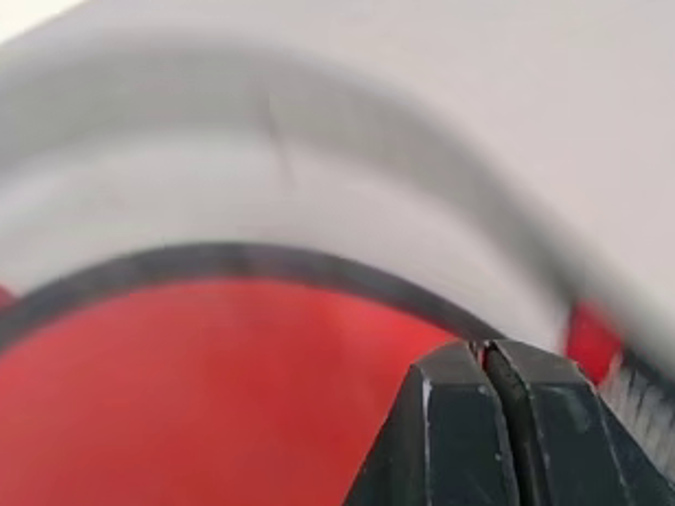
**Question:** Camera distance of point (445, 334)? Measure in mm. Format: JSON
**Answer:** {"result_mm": 231}

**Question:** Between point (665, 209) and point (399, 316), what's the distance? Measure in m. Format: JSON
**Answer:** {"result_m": 0.126}

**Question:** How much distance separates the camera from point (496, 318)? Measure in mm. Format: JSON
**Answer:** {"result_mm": 264}

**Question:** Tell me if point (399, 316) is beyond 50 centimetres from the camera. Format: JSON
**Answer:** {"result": false}

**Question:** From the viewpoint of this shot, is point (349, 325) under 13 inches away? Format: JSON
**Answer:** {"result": true}

